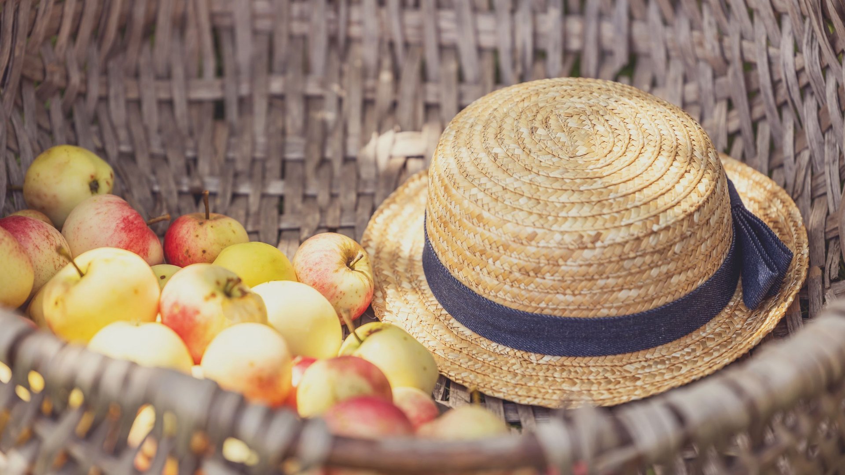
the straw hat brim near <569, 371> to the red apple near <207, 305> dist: 228mm
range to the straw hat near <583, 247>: 645mm
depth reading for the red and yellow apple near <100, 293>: 600mm
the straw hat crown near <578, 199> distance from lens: 650mm
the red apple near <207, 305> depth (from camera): 608mm
